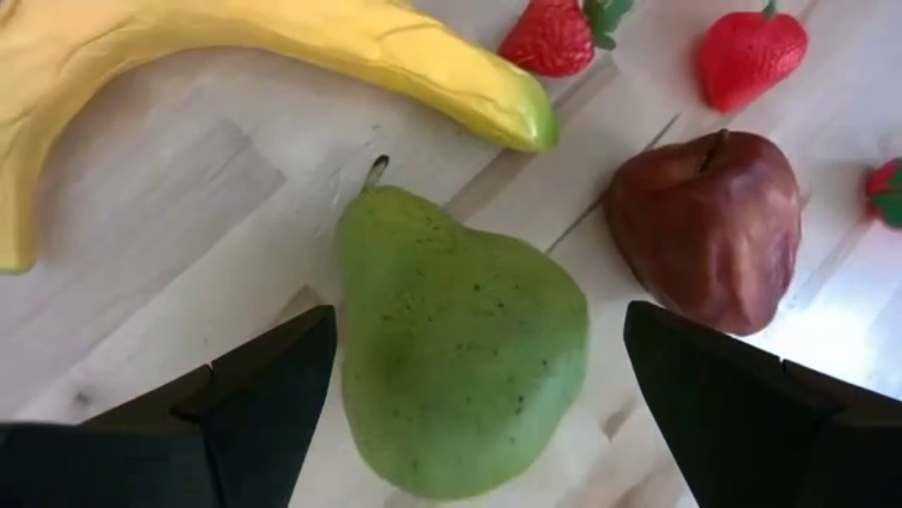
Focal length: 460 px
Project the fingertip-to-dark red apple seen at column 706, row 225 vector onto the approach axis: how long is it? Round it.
roughly 5 cm
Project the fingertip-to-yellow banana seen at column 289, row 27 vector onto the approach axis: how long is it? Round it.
roughly 5 cm
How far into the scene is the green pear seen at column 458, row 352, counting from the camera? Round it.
roughly 10 cm
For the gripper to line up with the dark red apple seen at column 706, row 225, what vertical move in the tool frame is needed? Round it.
up by 1 cm
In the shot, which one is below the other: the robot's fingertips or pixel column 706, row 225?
the robot's fingertips
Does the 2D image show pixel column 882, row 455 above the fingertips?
no
